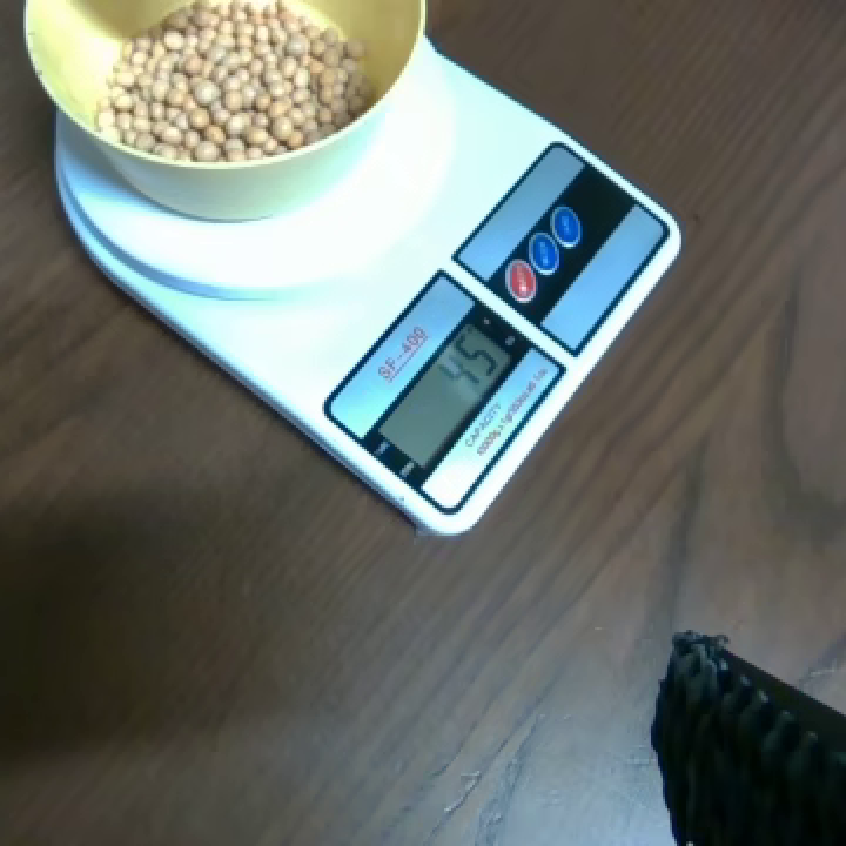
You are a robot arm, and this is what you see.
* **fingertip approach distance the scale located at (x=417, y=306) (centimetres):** 18.1
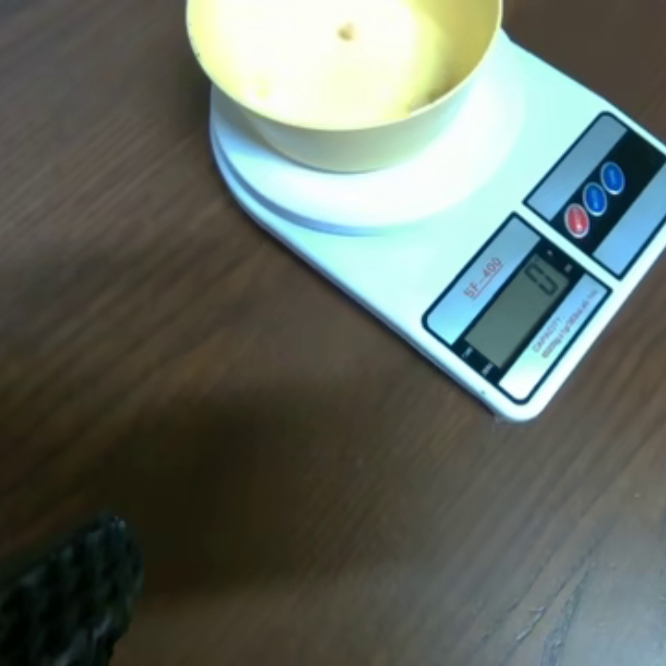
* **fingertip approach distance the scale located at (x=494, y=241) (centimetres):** 18.1
